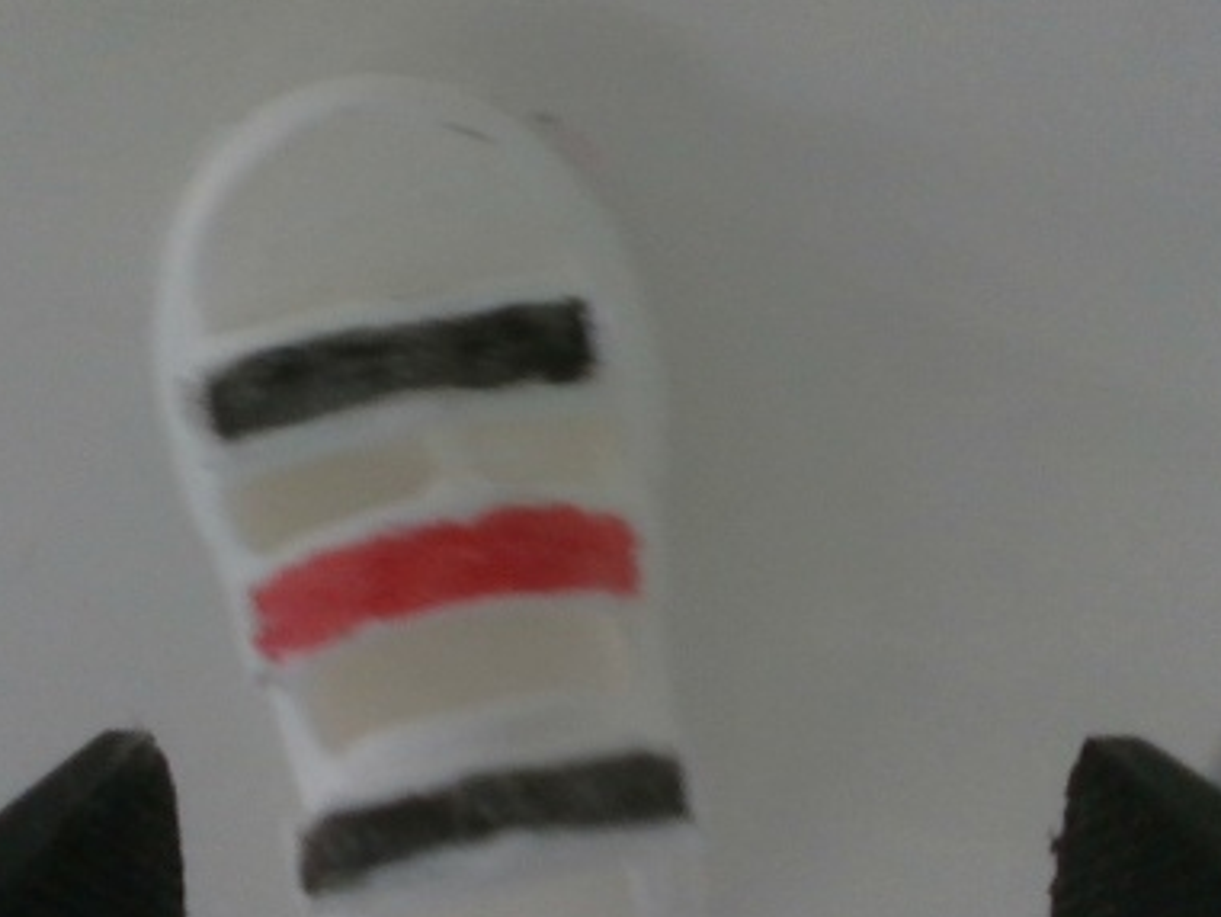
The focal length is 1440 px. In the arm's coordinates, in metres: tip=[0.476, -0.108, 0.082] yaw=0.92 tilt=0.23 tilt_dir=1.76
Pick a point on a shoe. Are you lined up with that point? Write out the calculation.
Shoe: pixel (424, 610)
Where the gripper would land: (552, 716)
Gap right in the image: about -0.012 m
Gap up in the image: about 0.011 m
Image right, in the arm's axes = (cos(yaw), sin(yaw)) = (cos(0.92), sin(0.92)) = (0.606, 0.796)
Image up, in the arm's axes = (-sin(yaw), cos(yaw)) = (-0.796, 0.606)
Move = gap right * image right + gap up * image up = -0.012 * (0.606, 0.796) + 0.011 * (-0.796, 0.606) = (-0.016, -0.003) m
New position = tip + move = (0.476, -0.108) + (-0.016, -0.003) = (0.460, -0.111) m
Length of the move = sqrt((-0.016)^2 + (-0.003)^2) = 0.016 m
Lined up (within 0.02 m)? 0.016 < 0.02, so yes
